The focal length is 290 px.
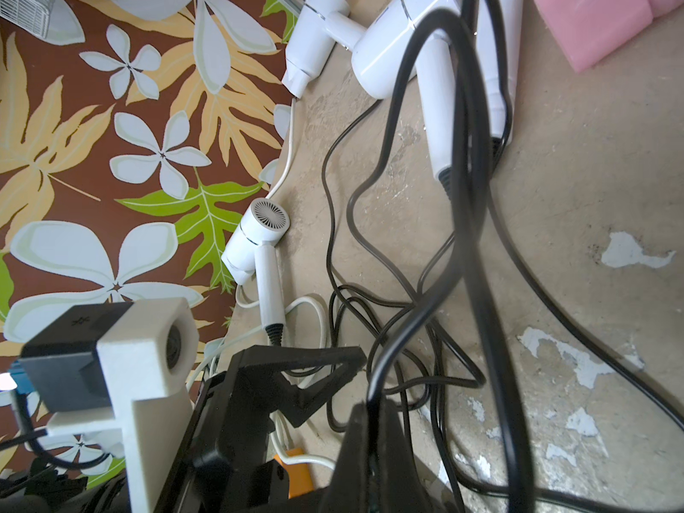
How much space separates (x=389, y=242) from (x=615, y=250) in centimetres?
18.9

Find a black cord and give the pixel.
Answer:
(403,310)

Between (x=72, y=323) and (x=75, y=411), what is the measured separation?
31mm

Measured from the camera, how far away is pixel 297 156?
1.753 feet

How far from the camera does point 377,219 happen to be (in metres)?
0.332

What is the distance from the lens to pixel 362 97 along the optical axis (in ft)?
1.342

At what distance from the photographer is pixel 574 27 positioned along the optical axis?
0.167 metres

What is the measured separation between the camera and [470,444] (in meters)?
0.205

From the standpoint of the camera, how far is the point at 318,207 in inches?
17.27

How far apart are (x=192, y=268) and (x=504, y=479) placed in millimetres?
601

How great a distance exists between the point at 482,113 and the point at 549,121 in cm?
19.3

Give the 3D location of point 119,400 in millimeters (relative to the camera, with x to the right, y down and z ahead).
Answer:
(-84, 51, 117)

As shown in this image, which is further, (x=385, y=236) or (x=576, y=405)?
(x=385, y=236)

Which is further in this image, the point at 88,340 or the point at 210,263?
the point at 210,263

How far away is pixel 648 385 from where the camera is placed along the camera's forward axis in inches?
5.46

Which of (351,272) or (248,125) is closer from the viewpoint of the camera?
(351,272)

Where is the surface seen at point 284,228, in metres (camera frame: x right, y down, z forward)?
(-0.092, -0.043, 0.483)

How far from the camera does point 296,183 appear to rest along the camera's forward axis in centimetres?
51.6
